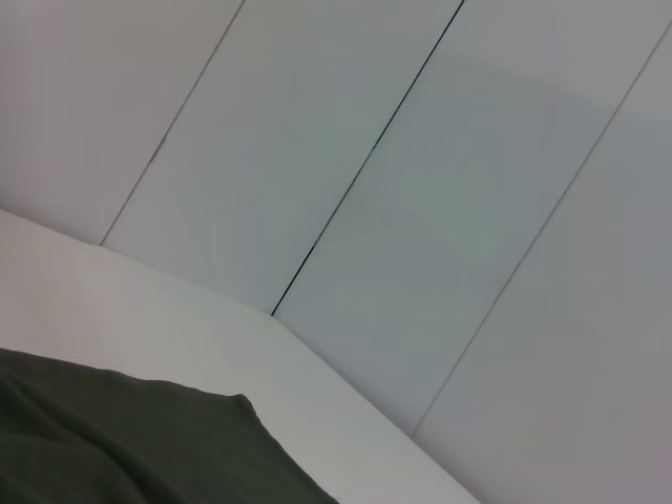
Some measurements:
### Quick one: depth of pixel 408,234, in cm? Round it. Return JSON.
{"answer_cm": 114}

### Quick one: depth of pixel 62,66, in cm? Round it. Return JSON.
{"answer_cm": 86}

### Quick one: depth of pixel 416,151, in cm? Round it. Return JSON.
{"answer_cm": 119}

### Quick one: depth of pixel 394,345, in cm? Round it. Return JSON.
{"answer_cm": 108}

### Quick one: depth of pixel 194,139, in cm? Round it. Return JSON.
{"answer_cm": 101}

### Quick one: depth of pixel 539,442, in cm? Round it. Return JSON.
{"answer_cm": 89}

